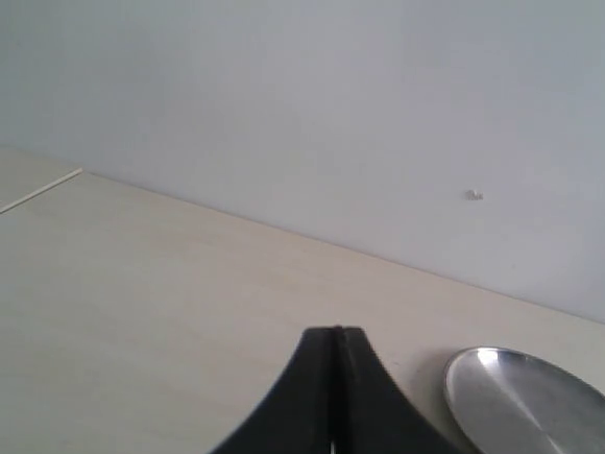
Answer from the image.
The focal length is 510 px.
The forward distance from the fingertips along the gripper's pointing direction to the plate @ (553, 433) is 26.8 centimetres.
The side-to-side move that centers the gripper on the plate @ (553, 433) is 19.6 centimetres to the right.
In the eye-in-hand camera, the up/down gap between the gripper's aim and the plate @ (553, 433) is 26.3 centimetres down.
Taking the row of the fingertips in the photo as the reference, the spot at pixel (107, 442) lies below it.
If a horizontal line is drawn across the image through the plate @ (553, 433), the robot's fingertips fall above it.
